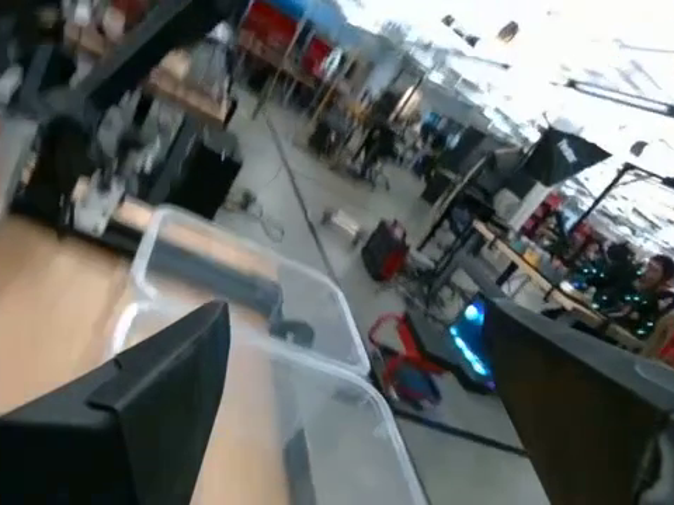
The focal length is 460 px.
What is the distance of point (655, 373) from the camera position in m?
0.07

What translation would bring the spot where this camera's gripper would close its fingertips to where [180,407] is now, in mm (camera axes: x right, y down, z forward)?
(-30, 7, -35)

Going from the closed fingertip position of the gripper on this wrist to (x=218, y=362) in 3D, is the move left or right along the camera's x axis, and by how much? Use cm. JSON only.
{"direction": "left", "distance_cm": 2.8}

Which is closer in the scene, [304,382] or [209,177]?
[304,382]

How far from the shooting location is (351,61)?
15.056 ft

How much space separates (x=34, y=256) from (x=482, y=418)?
2.62 meters

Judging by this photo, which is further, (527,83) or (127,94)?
(527,83)

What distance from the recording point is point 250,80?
15.295 ft

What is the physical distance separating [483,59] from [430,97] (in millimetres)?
578

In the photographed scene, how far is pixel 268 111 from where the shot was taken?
188.83 inches

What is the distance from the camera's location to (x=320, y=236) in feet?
12.07

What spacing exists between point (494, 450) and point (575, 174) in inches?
65.40

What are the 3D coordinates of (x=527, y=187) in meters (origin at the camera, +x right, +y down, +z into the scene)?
(1.406, -0.484, 3.480)

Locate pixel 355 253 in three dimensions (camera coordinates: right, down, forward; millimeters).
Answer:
(148, 7, 3784)

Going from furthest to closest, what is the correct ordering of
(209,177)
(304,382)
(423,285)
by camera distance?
(423,285), (209,177), (304,382)

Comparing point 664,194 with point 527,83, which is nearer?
point 664,194

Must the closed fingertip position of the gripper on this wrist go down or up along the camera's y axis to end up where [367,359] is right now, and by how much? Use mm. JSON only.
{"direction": "down", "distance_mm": 93}

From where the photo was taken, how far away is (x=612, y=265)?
3.37m

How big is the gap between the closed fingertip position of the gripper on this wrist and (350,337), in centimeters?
40.8

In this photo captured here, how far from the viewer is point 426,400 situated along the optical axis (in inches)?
95.77

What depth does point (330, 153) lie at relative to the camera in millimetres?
4903

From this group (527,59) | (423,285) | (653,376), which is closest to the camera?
(653,376)

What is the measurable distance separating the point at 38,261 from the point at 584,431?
2.013 feet

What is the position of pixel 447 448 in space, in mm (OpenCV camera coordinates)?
(527, 944, 2226)

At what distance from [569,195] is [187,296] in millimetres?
3663

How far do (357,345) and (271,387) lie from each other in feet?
0.34

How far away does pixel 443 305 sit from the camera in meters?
3.72
